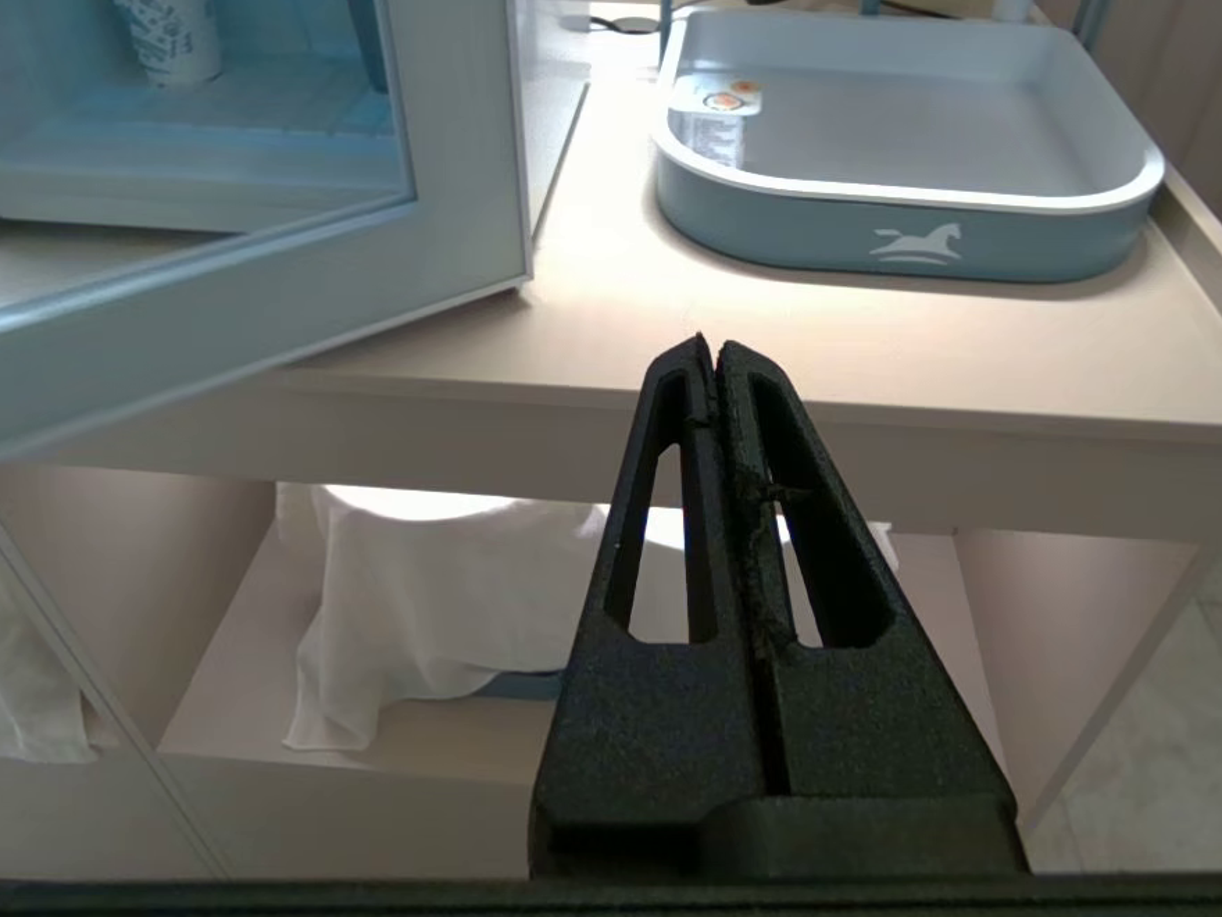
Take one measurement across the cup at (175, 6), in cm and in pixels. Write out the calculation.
True size ≈ 6.0 cm
Endpoints: (121, 16), (211, 0)
Size in pixels = √((211 - 121)² + (16 - 0)²) = 91 px
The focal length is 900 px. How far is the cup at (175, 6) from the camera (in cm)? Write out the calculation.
Distance = focal length × true size / size in pixels = 900 × 6.0 / 91 = 59.3 cm
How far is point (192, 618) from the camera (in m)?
0.899
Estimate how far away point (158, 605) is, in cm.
84.4
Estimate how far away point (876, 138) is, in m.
0.730
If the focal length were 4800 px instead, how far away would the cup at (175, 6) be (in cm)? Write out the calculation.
Distance = focal length × true size / size in pixels = 4800 × 6.0 / 91 = 316.5 cm
